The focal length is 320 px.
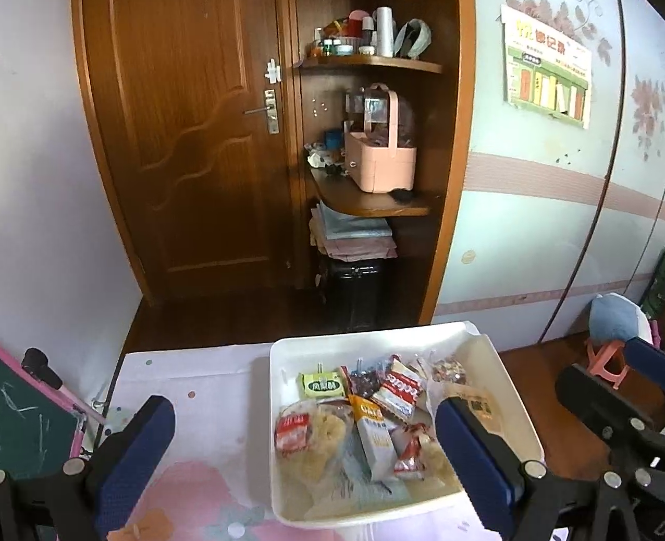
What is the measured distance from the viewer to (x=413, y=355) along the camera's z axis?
0.479 metres

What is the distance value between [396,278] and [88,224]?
1.294m

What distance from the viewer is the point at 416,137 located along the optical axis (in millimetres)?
905

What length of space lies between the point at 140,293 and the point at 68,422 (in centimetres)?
121.3

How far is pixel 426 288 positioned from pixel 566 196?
0.646 metres

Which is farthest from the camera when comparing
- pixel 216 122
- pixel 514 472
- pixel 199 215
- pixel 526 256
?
pixel 199 215

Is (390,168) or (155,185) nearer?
(390,168)

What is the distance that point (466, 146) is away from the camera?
744 mm

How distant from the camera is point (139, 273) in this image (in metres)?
1.480

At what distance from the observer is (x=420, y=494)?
0.960 feet

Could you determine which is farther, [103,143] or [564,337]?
[564,337]

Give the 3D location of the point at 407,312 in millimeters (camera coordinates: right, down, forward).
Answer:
(279, 149, 1154)

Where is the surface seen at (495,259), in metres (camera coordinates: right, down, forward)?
(0.568, -0.052, 1.013)

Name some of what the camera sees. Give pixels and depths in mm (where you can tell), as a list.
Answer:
- wooden door [183,129]: 1158 mm
- white bin [282,499]
- pink cartoon cloth [209,530]: 270 mm
- pale blue wardrobe [538,207]: 914 mm
- pink caddy [379,157]: 909 mm

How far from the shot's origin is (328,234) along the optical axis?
1206mm

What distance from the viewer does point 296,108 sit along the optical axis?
3.939ft

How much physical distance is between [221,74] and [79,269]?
37.75 inches

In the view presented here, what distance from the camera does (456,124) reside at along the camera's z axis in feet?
2.311
